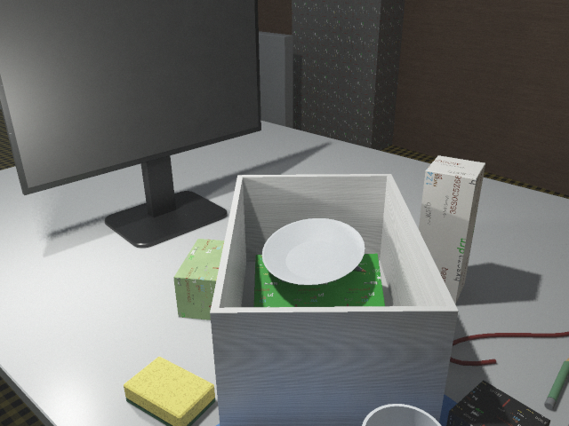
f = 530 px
What's the camera's distance to the box @ 198,280? I need it in cm. Leave out the unit.
78.1
Measure the plate @ 313,251 to the monitor @ 127,96, straight line. I need it in cm. Leave out the unit.
45.5
Which one is less deep in the scene, the surface at 172,151 or the plate @ 313,251?
plate @ 313,251
At what distance from the camera does the monitor @ 127,96 appear? I need it in cm. Leave out the unit.
96.7
The surface at 279,350 or the surface at 500,228, which one's closer?
surface at 279,350
From where the camera sits, does the surface at 29,119 lie nearer than the surface at 233,75? Reply YES or NO.
YES
